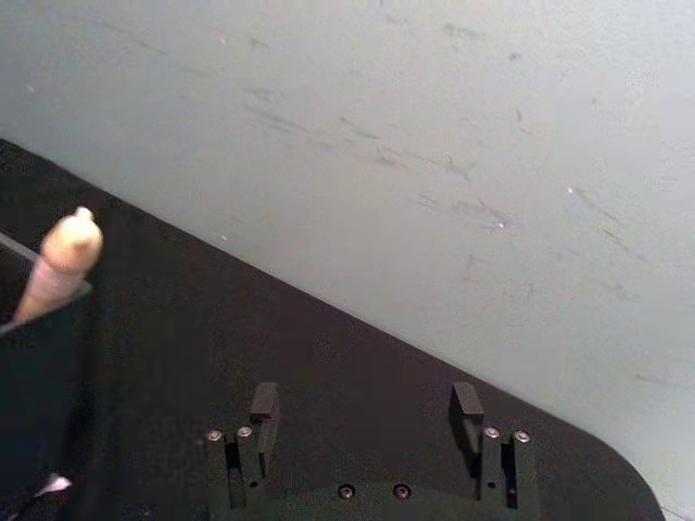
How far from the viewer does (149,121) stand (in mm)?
465

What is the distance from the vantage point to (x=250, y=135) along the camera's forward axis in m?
0.43

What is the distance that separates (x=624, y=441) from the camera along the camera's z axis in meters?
0.42

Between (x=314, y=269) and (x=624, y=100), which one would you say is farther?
(x=314, y=269)

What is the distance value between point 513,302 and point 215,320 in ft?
0.90

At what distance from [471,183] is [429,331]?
6.20 inches

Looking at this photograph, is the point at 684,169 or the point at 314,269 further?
the point at 314,269

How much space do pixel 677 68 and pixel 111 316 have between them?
0.47 metres

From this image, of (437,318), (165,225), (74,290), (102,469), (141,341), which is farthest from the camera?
(165,225)

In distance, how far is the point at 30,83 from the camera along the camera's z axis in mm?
499

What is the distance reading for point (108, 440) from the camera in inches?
9.96

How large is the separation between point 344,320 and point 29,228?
1.026 ft

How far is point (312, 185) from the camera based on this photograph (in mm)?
431

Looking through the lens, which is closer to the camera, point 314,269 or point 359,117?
point 359,117

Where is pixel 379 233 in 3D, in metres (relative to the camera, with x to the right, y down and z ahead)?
(0.034, -0.027, 0.426)

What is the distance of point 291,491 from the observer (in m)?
0.26

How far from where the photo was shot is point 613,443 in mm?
422

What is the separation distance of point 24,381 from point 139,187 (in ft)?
1.23

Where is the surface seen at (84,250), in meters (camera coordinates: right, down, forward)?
(-0.094, -0.004, 0.153)

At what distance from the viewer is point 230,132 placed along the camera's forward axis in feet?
1.44

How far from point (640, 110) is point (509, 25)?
12.0cm

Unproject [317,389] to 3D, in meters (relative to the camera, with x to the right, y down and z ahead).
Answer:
(-0.022, 0.103, 0.344)

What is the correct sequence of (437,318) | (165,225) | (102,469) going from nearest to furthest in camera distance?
1. (102,469)
2. (437,318)
3. (165,225)
